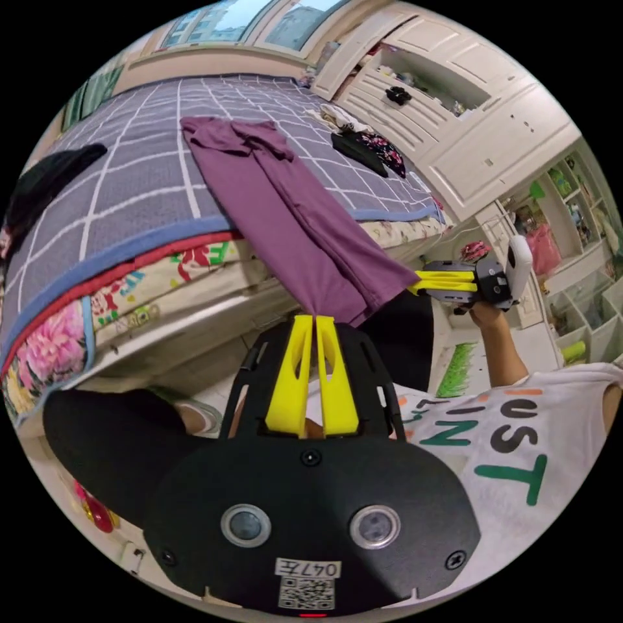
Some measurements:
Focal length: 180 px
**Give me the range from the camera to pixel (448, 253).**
I'd say 101.8 cm.

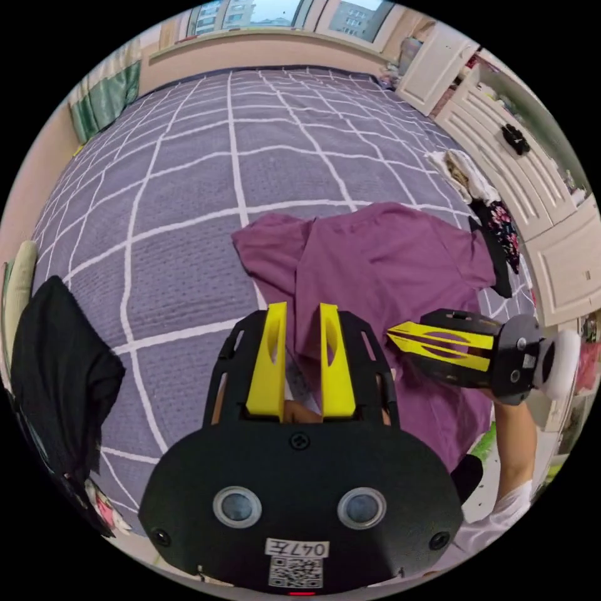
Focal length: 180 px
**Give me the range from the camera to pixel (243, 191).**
I'd say 23.6 cm.

